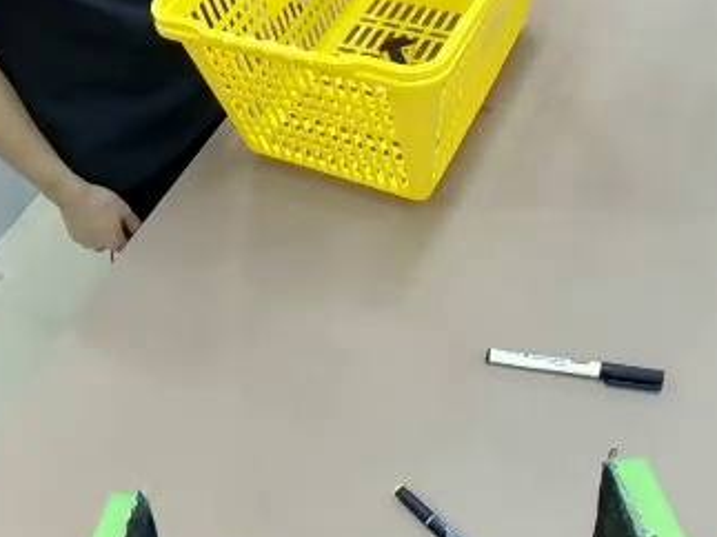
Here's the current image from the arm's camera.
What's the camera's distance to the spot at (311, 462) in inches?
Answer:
23.0 inches.
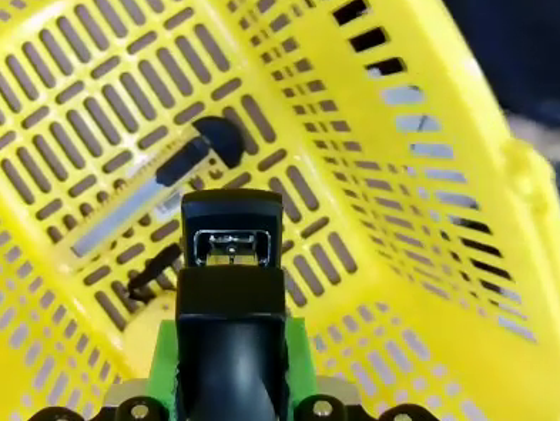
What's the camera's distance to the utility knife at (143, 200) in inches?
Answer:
12.3 inches.
